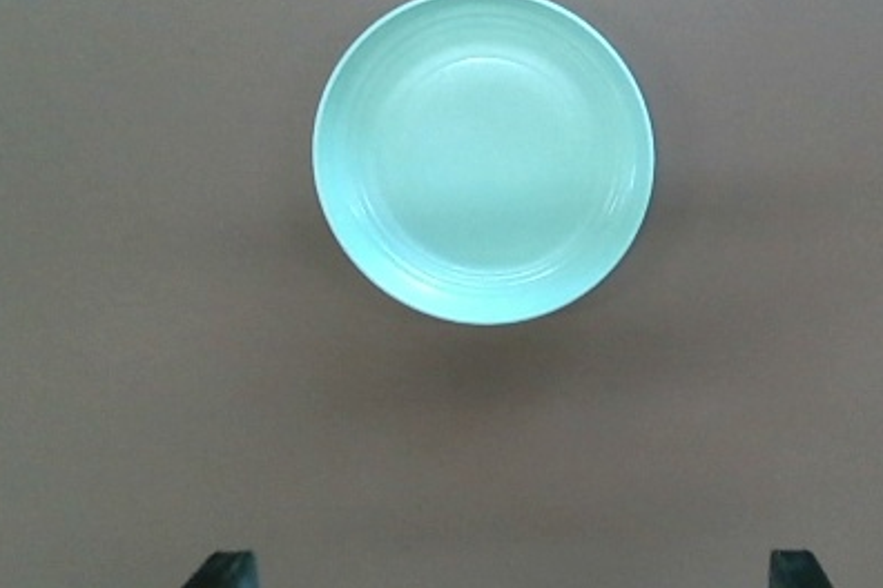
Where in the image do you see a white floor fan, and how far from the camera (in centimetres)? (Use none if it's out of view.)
none
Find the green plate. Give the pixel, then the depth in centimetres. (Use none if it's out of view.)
(484, 154), 52.4 centimetres
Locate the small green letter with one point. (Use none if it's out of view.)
none
